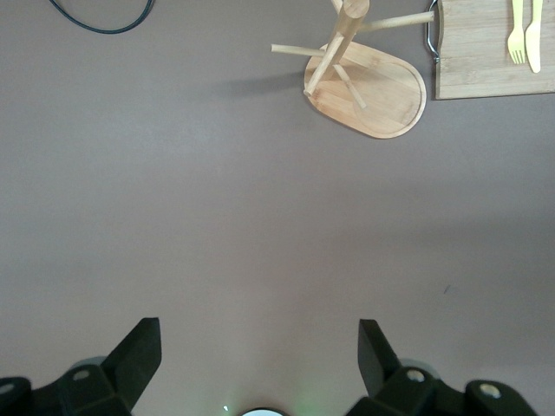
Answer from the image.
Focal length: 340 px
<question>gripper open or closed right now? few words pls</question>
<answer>open, fingers wide apart</answer>
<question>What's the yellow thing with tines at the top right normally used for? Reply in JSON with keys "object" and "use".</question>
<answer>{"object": "fork", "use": "picking up and eating food"}</answer>
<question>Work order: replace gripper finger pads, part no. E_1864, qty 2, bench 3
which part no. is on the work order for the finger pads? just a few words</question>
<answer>E_1864</answer>
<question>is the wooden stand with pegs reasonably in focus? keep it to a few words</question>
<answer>yes, reasonably sharp</answer>
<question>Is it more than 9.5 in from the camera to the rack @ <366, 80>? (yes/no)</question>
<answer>Yes.</answer>
